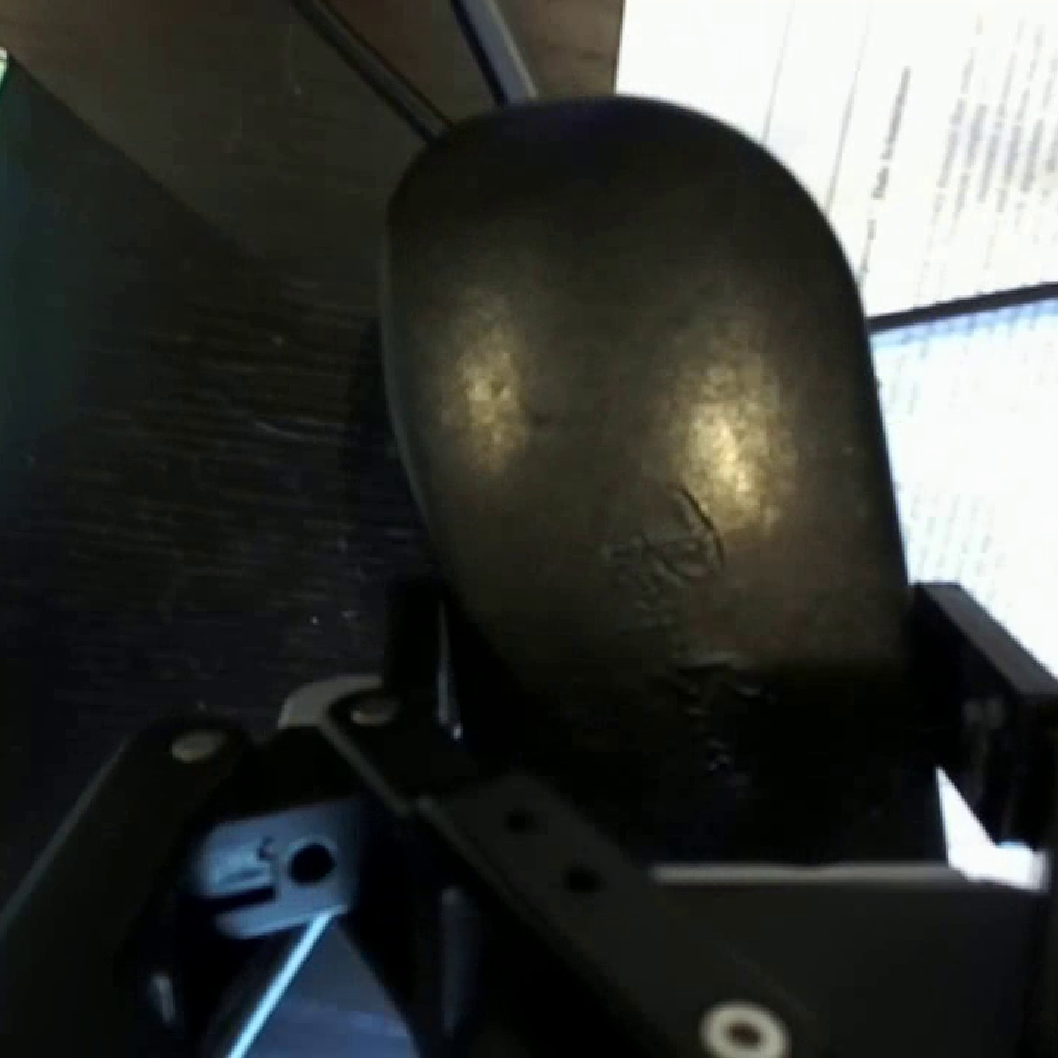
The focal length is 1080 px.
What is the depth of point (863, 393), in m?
0.154
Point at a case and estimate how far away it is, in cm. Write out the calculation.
Pixel: (639, 338)
Opposite edges: (584, 100), (707, 848)
Size in pixels = sqrt((707 - 584)**2 + (848 - 100)**2) = 758 px
Actual size ~ 10.8 cm
Depth = focal length * actual size / size in pixels = 1080 * 10.8 / 758 = 15.4 cm
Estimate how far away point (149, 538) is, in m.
0.252
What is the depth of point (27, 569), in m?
0.254
